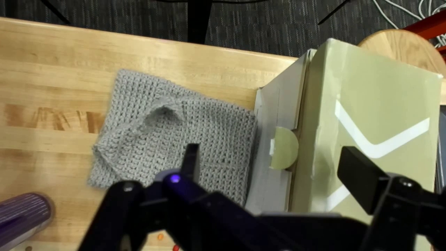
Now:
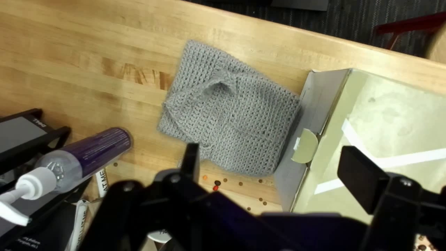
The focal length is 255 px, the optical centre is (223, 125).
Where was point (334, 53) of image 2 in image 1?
[277, 69]
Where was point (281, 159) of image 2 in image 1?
[249, 189]
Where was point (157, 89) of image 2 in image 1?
[84, 133]
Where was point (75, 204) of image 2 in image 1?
out of view
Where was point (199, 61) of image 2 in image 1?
[136, 92]
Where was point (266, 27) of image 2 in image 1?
[204, 50]
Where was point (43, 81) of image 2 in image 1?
out of view
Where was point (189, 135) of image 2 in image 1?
hidden
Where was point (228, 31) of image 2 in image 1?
[165, 58]
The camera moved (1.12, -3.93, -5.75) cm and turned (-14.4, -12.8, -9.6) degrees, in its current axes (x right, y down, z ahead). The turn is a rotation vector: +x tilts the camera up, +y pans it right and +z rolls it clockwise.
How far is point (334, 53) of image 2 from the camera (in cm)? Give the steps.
Match in image 1: (277, 69)
Lens distortion: small
With the camera's turn undone = (277, 69) rotated by (14.4, 12.8, 9.6) degrees = (366, 5)
Disparity in y = 5 - 53 = -48 px
Pixels from centre = 5 - 125 = -120 px
Depth = (focal length * move down - pixels from centre * move ahead) / disparity = (255 * (-3.93) - (-120) * (-5.75)) / (-48) = (-1002.15 - 690) / (-48) = -1692.15 / (-48) = 35.3 cm
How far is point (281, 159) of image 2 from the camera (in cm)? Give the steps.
Match in image 1: (249, 189)
Lens distortion: small
With the camera's turn undone = (249, 189) rotated by (14.4, 12.8, 9.6) degrees = (301, 133)
Disparity in y = 133 - 159 = -26 px
Pixels from centre = 133 - 125 = 8 px
Depth = (focal length * move down - pixels from centre * move ahead) / disparity = (255 * (-3.93) - 8 * (-5.75)) / (-26) = (-1002.15 - (-46)) / (-26) = -956.15 / (-26) = 36.8 cm
